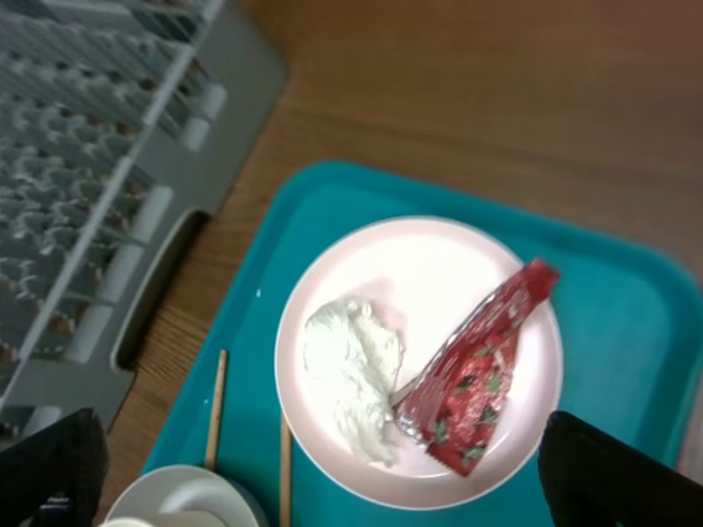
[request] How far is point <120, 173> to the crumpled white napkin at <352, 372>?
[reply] 218 mm
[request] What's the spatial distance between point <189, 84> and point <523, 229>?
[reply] 270 mm
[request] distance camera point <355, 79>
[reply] 417 mm
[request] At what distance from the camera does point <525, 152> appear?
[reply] 349 mm
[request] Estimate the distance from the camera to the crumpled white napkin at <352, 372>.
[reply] 324 mm
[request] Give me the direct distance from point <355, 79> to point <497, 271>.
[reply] 215 mm
